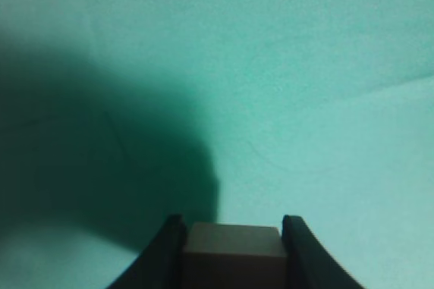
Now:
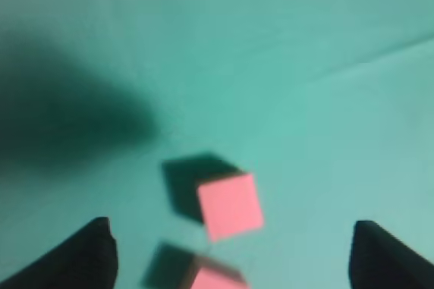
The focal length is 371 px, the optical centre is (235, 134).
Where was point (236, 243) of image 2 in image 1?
out of view
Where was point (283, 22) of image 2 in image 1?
[325, 3]
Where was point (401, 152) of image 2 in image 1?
out of view
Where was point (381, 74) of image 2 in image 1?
out of view
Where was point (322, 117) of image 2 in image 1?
[359, 139]
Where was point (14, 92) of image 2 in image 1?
out of view
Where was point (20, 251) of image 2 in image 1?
out of view
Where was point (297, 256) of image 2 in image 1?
out of view
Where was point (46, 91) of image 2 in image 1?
out of view
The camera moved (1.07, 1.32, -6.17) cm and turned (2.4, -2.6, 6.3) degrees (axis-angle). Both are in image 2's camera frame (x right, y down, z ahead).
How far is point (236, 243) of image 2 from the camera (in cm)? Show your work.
In image 1: out of view, so can't triangulate
Estimated depth ≈ 22.1 cm
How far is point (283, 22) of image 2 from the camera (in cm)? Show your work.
In image 1: (325, 3)
Lens distortion: small
With the camera's turn undone = (325, 3) rotated by (-2.4, 2.6, -6.3) degrees = (327, 9)
Parallax in x = 327 - 283 = 44 px
Pixels from centre = 327 - 235 = 92 px
Depth = (focal length * move right - pixels from centre * move ahead) / parallax = (371 * 1.07 - 92 * (-6.17)) / 44 = (396.97 - (-567.64)) / 44 = 964.61 / 44 = 21.9 cm
